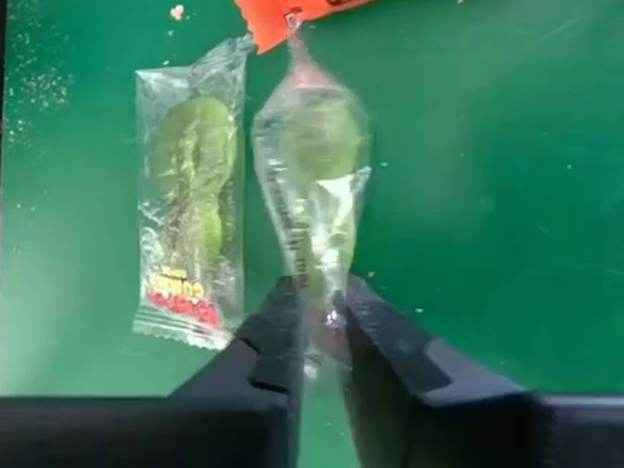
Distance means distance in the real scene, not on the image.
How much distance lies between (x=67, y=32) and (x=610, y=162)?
0.477 feet

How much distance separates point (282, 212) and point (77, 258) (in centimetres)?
7.9

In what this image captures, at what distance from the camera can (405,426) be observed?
0.064m

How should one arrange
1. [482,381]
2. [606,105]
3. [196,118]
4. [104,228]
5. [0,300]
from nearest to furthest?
[482,381]
[606,105]
[196,118]
[104,228]
[0,300]

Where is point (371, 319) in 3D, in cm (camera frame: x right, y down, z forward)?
(1.0, 1.5, 8.3)

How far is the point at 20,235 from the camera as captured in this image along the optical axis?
15.4 centimetres

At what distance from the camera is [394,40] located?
9.8cm

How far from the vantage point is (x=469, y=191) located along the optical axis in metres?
0.098

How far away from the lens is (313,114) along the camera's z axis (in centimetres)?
10.2

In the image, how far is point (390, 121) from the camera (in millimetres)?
101

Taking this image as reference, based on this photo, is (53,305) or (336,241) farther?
(53,305)

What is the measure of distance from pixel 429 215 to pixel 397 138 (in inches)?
0.71

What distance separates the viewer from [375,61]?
0.328ft

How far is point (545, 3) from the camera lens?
0.286 feet

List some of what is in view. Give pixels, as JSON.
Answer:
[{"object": "clear sweet", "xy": [314, 185]}]

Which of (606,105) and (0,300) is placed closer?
(606,105)

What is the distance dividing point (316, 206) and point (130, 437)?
0.240 ft

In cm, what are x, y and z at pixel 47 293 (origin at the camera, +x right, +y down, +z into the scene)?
(-9.0, 2.0, 15.1)
